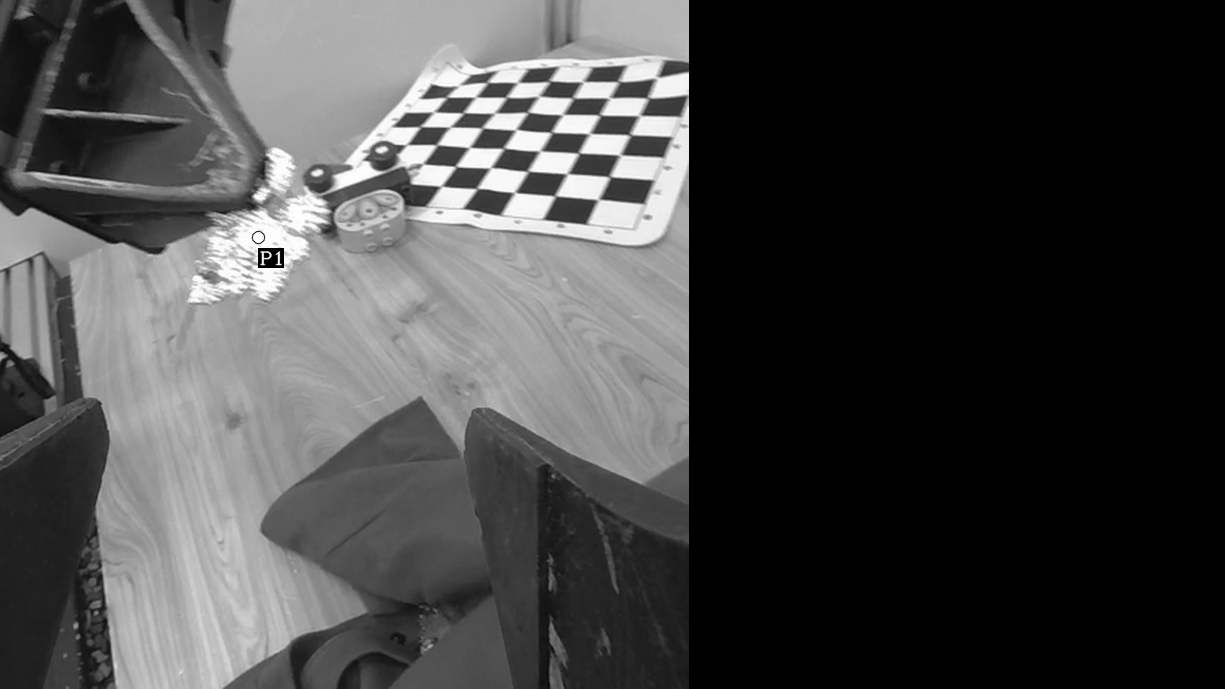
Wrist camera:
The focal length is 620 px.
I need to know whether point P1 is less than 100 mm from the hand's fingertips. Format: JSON {"estimate": true}
